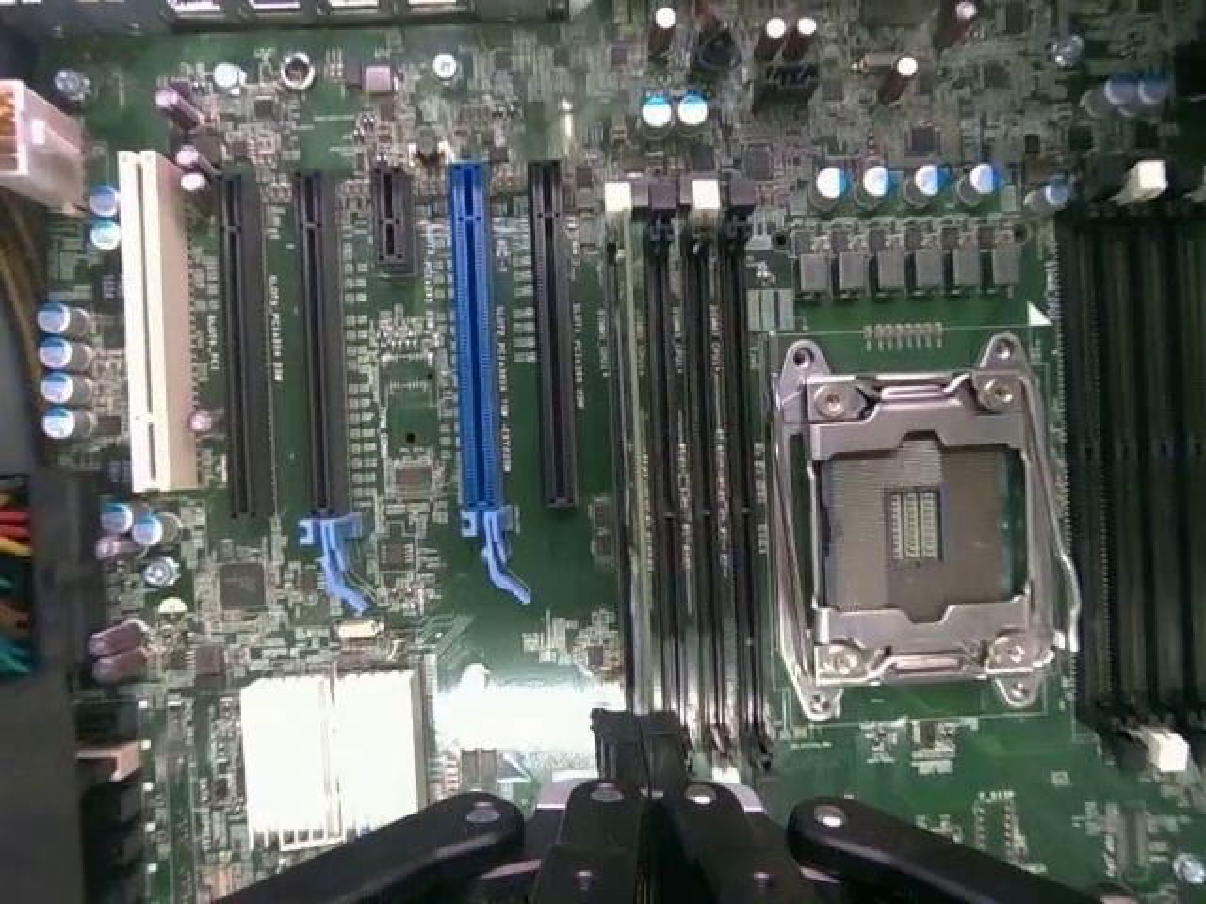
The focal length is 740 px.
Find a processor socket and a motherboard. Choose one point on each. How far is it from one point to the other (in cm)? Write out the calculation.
Processor socket: pixel (914, 488), depth ~ 19.9 cm
Motherboard: pixel (524, 375), depth ~ 19.9 cm
Gap in the image plane ~ 10.9 cm
Depth gap = 19.9 - 19.9 = 0.0 cm
Straight-line distance = sqrt(gap in the image plane**2 + depth gap**2) = sqrt(10.9**2 + 0.0**2) = 10.9 cm
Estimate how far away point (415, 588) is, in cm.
19.9
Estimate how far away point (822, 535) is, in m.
0.199
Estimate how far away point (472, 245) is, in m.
0.195
